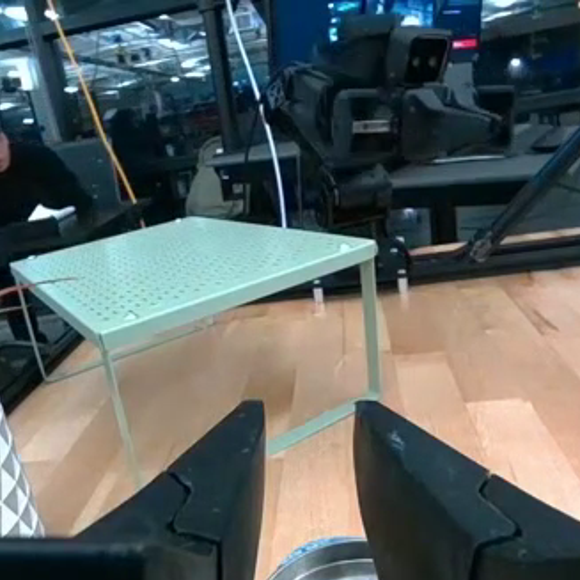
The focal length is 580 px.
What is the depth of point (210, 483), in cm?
7.1
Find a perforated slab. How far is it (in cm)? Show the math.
Pixel: (167, 274)
Endpoints: (51, 307), (339, 236)
Span in pixels = √((339 − 51)² + (307 − 236)²) = 297 px
Real span ≈ 22.8 cm
Depth = focal length × real span ÷ span in pixels = 580 × 22.8 ÷ 297 = 44.5 cm
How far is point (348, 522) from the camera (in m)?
0.35
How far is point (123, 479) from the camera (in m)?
0.43
